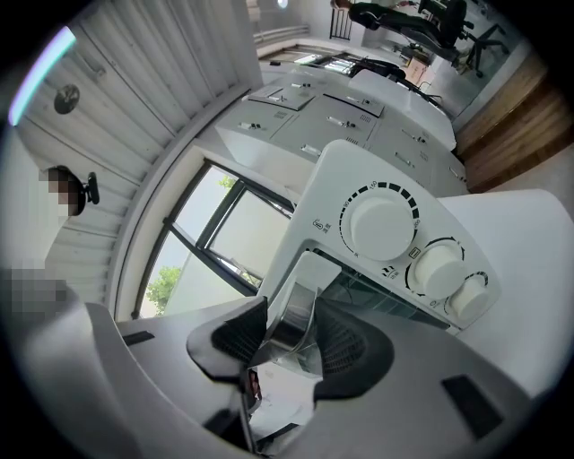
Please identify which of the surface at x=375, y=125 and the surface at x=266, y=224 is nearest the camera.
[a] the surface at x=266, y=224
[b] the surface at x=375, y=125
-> b
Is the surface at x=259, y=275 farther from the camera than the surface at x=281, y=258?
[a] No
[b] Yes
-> b
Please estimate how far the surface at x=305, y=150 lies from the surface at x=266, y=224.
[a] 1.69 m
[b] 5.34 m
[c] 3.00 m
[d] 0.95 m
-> d
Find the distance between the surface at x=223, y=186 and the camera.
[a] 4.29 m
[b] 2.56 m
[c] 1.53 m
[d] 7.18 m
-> c
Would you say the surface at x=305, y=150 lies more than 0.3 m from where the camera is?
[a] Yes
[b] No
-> a
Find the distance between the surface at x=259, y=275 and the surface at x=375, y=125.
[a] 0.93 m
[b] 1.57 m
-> b
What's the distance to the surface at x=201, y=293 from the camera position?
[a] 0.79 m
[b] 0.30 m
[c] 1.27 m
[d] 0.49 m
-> c
